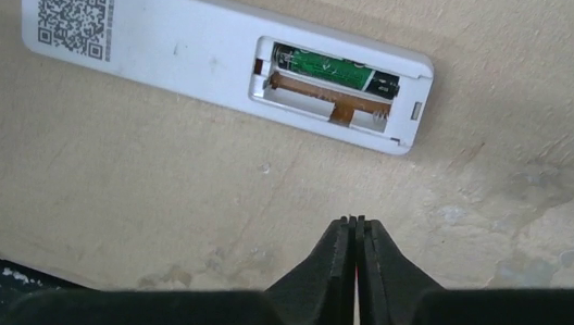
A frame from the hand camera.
depth of the spot at (146, 203)
(Unit: centimetres) Approximately 22.9 centimetres.
Can you tell if the spot at (136, 148) is closer to the camera than the spot at (499, 145)? Nope.
Checking: how far is the spot at (391, 177) from my camera right now in centimetres? Approximately 19.2 centimetres.
Guess how far the spot at (481, 116) is from the lens. (Unit: centimetres) Approximately 17.3 centimetres.
The spot at (436, 72) is how far from the camera in centimetres? Approximately 17.1 centimetres.
